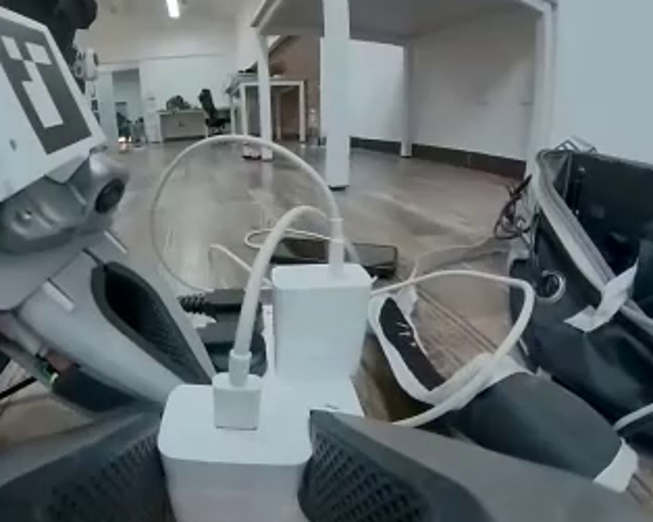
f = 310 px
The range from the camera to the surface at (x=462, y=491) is 5.2 centimeters.
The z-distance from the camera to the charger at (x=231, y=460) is 7.5 centimeters.
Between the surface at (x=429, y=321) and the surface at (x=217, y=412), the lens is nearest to the surface at (x=217, y=412).
